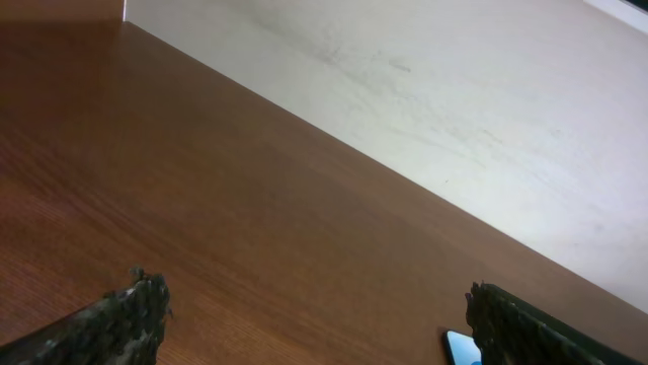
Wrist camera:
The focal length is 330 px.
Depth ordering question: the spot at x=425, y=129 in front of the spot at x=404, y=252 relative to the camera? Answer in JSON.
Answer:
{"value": false}
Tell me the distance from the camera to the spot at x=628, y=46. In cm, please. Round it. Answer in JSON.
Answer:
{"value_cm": 47}
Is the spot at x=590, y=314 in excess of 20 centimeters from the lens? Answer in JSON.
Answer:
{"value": true}
